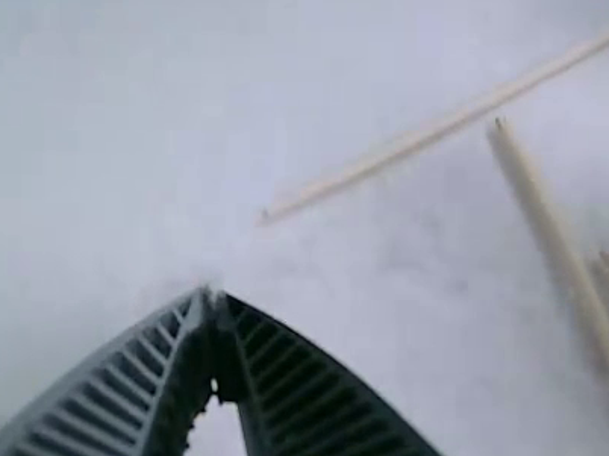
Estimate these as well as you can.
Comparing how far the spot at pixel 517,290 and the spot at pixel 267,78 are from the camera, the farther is the spot at pixel 267,78.
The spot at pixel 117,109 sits 27.6 centimetres from the camera.
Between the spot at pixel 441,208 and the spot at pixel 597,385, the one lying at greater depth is the spot at pixel 441,208.
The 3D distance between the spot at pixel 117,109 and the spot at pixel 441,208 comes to 13.8 centimetres.
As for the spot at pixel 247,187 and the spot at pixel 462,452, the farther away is the spot at pixel 247,187.
